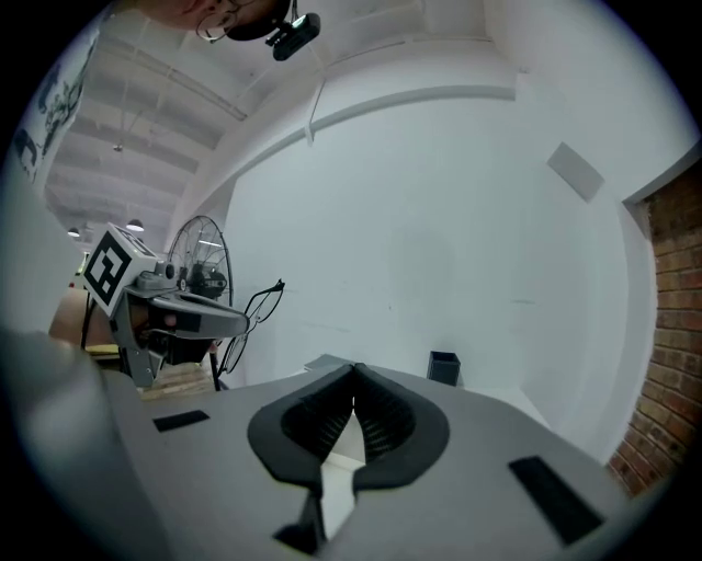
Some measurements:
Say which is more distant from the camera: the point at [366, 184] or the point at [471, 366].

the point at [366, 184]

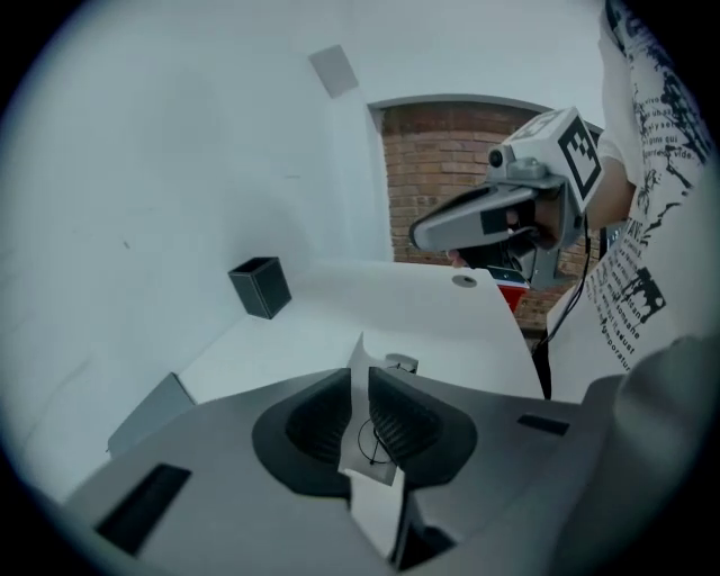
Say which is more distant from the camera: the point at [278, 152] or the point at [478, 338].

the point at [278, 152]

